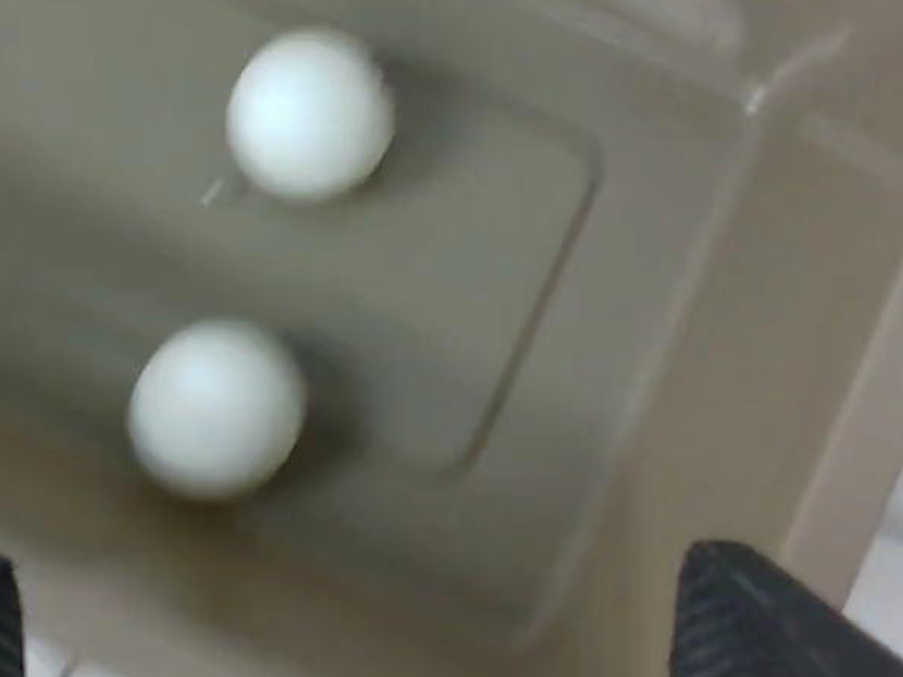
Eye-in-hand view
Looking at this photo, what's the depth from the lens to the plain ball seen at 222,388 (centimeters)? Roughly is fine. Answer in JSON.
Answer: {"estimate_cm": 32}
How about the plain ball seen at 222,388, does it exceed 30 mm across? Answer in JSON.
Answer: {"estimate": true}
